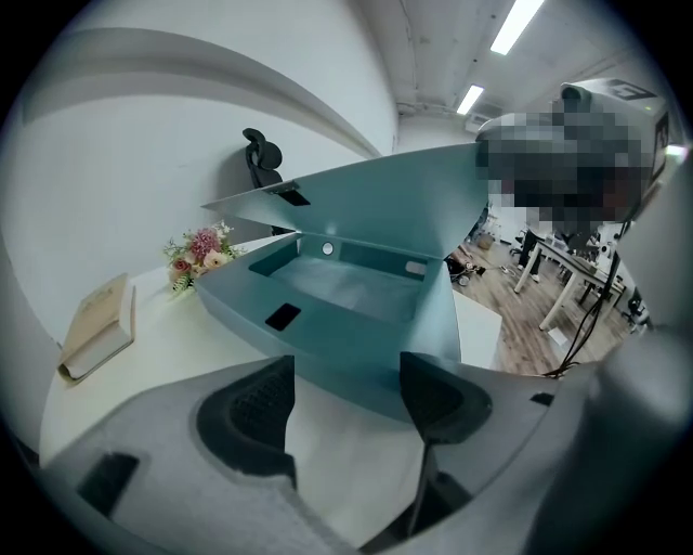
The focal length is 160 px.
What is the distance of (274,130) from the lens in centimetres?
72.3

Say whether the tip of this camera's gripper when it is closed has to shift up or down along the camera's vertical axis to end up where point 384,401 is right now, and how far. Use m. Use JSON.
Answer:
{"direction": "down", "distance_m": 0.034}

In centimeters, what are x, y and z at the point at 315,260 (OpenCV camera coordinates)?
(-4.5, -2.2, 24.5)

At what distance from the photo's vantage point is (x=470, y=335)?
0.633 feet

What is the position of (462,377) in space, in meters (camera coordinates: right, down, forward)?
(0.043, 0.038, 0.046)

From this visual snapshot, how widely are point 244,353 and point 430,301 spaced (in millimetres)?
208

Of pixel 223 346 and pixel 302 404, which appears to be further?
pixel 223 346

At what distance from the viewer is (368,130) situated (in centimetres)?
162.1

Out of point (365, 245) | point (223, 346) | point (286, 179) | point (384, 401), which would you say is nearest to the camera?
point (384, 401)

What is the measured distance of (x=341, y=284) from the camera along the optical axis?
19.2 centimetres

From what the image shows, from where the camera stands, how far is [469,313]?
0.232 meters

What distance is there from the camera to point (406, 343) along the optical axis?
0.348 ft

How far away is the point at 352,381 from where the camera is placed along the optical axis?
105mm

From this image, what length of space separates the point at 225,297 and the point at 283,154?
3.571 feet

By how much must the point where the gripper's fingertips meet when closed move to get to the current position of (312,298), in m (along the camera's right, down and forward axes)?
(-0.038, -0.031, 0.040)

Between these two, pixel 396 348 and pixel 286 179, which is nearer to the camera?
pixel 396 348

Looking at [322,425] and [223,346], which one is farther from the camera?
[223,346]

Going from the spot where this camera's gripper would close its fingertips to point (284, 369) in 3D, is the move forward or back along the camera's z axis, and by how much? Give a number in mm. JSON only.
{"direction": "back", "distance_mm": 37}

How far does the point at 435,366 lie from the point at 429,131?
5681 mm

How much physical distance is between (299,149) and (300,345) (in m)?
1.315

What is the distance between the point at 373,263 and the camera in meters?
0.276

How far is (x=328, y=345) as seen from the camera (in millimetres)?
118

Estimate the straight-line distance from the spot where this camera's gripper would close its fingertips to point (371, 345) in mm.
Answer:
12

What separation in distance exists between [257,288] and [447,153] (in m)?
0.205

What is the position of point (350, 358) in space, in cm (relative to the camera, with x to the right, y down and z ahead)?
(0.4, 5.9, 10.7)

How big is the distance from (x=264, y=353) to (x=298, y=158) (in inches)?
50.04

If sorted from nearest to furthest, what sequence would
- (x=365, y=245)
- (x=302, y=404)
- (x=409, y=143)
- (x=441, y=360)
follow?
(x=441, y=360), (x=302, y=404), (x=365, y=245), (x=409, y=143)
